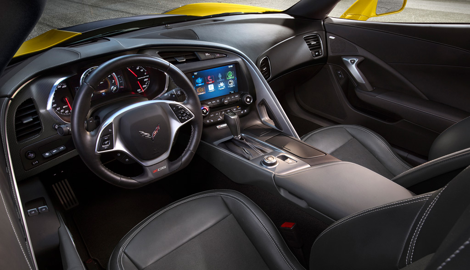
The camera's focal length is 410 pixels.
depth reading for the seat cushion at <358, 148> (m): 1.55
depth of the steering wheel (m): 1.16
dist the instrument cluster at <106, 88> to the steering wheel at <137, 126> (m): 0.17
